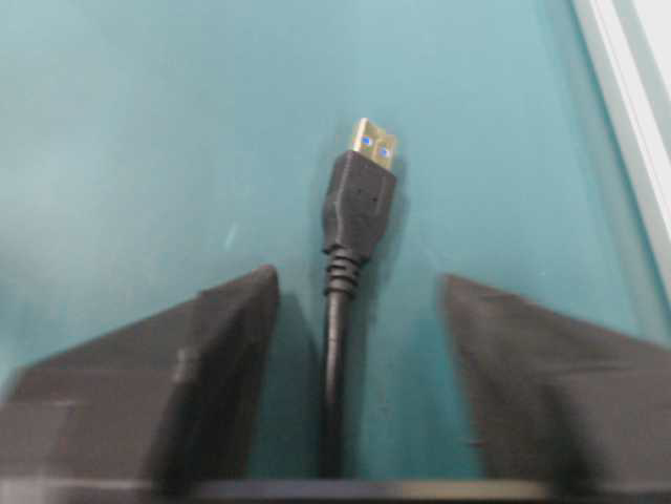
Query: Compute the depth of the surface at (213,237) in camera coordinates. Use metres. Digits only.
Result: 0.165
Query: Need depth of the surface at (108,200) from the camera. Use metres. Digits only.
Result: 0.168
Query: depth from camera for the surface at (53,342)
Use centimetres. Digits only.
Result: 15.1
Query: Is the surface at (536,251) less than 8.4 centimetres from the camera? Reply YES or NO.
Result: NO
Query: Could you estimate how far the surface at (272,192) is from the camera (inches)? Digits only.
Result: 6.8
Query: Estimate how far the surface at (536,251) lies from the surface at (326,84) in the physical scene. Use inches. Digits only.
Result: 2.9
